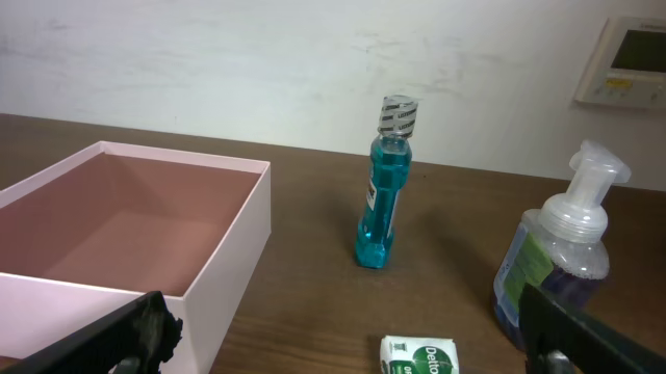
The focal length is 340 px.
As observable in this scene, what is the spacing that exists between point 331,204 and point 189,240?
0.187 m

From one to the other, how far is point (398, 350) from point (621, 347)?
203mm

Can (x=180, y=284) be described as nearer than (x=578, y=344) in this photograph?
No

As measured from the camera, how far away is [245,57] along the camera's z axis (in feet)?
1.864

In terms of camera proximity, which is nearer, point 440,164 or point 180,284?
point 180,284

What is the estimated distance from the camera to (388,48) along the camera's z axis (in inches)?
21.19

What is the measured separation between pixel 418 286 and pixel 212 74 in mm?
485

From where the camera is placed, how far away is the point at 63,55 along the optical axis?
597 mm

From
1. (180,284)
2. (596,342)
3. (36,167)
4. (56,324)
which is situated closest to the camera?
(596,342)

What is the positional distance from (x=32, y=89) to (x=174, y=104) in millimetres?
280

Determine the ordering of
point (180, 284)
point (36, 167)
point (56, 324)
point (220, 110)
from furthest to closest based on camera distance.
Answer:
point (220, 110) → point (36, 167) → point (180, 284) → point (56, 324)

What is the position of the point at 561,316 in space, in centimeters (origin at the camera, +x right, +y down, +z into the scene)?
(5.0, 2.8, 7.2)

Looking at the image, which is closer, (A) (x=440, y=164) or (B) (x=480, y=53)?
(B) (x=480, y=53)

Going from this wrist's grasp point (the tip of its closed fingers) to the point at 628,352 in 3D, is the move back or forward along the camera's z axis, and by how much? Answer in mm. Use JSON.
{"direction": "back", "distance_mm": 34}

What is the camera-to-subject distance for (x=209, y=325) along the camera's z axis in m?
0.235

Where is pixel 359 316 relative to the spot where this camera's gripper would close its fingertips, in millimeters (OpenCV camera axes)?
(27, 83, 210)

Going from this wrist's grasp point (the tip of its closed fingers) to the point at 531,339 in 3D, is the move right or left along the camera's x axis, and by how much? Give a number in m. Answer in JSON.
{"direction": "right", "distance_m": 0.049}

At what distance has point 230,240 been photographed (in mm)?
258

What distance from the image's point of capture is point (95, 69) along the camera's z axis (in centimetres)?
60.4

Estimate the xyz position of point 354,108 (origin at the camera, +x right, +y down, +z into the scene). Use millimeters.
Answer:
(42, -135, 590)

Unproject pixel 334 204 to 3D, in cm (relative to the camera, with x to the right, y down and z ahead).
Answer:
(0.6, 2.6, 47.0)

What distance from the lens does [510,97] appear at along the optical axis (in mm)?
554

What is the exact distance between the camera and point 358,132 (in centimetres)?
60.9

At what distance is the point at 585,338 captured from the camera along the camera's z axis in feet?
0.215

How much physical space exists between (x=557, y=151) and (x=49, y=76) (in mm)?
931

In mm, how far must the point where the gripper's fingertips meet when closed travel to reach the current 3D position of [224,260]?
175

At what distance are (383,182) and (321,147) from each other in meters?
0.333
